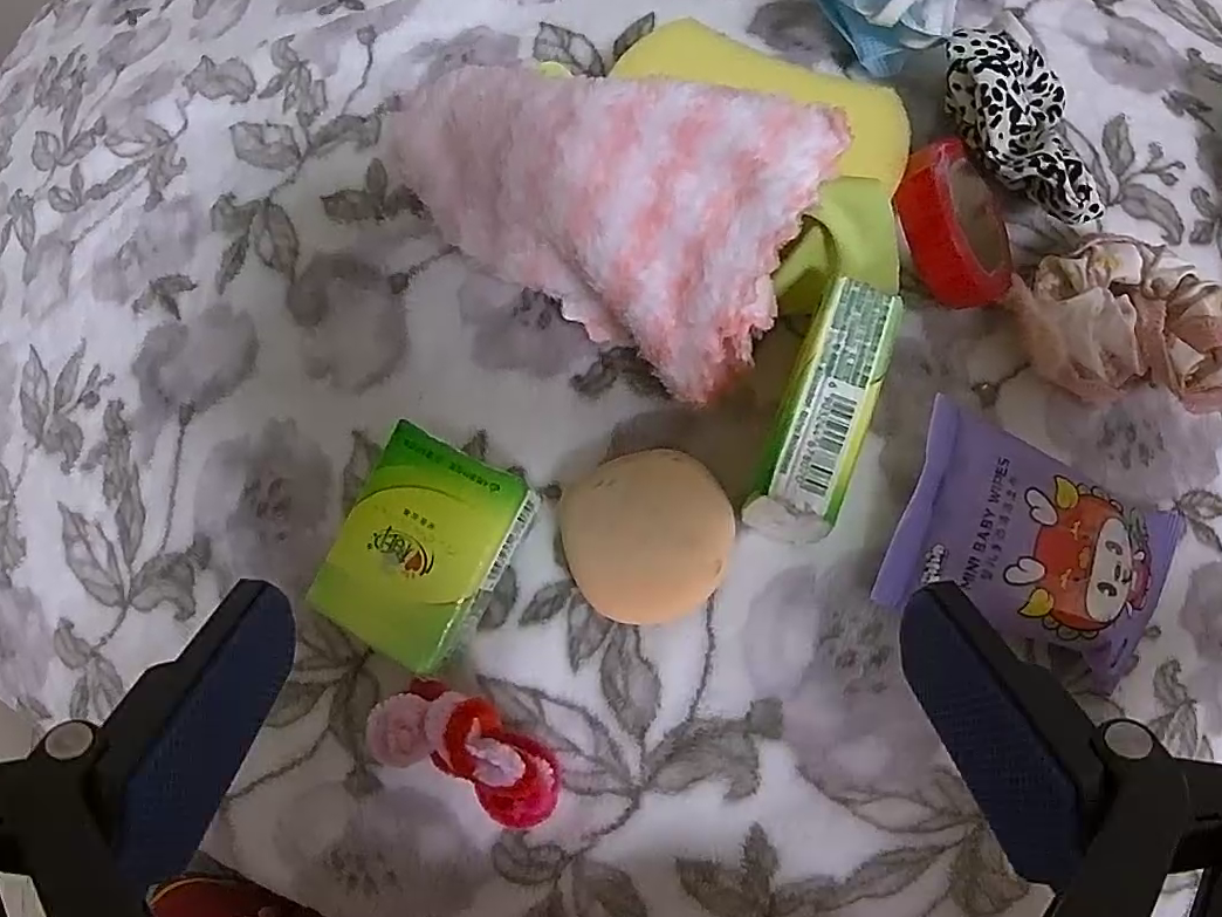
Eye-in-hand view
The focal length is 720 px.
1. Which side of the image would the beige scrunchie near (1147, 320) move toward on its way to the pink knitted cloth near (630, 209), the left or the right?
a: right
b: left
b
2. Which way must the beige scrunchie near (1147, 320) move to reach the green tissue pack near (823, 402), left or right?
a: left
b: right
a
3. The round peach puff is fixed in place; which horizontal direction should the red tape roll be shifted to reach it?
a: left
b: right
a
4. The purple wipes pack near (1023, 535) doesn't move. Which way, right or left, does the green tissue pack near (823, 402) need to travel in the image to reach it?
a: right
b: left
a
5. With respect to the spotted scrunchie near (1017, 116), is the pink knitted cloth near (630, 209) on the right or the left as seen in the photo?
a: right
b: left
b
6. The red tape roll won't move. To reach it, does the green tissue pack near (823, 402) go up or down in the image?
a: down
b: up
b
